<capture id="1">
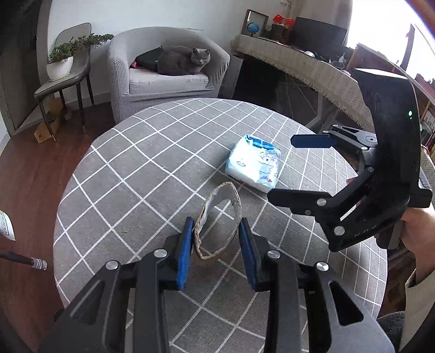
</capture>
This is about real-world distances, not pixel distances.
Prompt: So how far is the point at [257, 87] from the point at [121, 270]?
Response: The distance is about 164.2 centimetres.

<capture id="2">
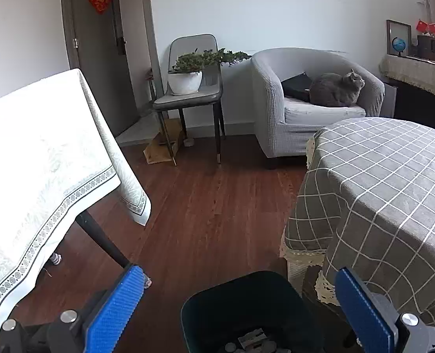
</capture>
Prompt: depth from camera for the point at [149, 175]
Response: 149.9 centimetres from the camera.

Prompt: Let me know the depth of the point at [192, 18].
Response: 146.9 centimetres.

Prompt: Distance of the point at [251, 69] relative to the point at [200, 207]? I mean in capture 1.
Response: Looks like 146.4 centimetres.

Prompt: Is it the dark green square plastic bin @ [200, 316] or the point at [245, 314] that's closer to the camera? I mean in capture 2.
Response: The dark green square plastic bin @ [200, 316] is closest.

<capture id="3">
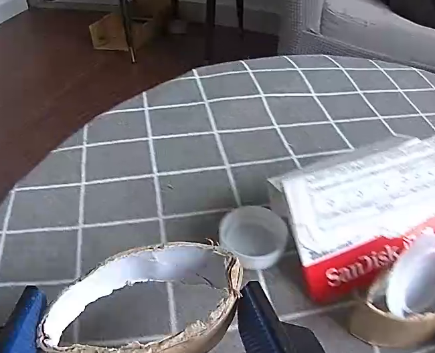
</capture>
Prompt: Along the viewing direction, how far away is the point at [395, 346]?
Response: It's roughly 14.9 centimetres from the lens.

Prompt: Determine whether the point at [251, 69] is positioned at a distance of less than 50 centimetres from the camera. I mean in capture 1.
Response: no

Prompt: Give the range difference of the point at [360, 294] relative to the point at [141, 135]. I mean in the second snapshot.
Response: Roughly -215.8 centimetres.

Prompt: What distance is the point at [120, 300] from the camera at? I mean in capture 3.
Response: It's roughly 16.4 centimetres from the lens.

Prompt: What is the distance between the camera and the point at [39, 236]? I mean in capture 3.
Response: 18.6 centimetres.

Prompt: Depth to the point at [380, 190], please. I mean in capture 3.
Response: Close to 13.6 centimetres.

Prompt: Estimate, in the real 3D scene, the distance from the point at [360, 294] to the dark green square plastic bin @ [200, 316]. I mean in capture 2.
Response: 45.2 centimetres

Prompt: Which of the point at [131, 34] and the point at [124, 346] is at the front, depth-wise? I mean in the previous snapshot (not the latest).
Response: Going with the point at [124, 346].

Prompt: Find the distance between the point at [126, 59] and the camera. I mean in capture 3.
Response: Depth: 147.6 centimetres.

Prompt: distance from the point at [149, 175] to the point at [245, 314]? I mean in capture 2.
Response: Roughly 115.1 centimetres in a straight line.

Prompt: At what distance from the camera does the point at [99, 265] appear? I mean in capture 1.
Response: The camera is 9.5 centimetres from the point at [99, 265].

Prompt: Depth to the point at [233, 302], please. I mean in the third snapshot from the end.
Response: The camera is 10.3 centimetres from the point at [233, 302].

